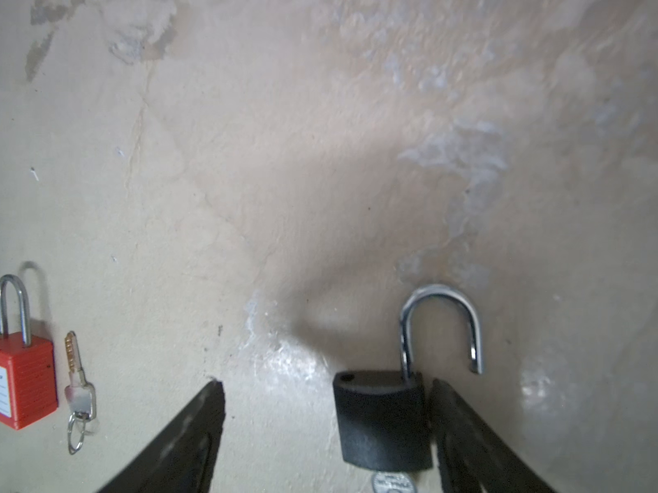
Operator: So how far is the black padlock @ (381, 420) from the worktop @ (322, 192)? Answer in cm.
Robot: 7.8
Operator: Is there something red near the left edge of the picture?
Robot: Yes, there is.
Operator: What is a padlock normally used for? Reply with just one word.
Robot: Securing
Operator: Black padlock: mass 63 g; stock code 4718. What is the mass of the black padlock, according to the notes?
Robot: The black padlock has a mass of 63 g.
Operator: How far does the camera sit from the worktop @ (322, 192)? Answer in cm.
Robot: 10.7
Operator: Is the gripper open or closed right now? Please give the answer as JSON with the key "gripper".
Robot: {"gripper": "open"}
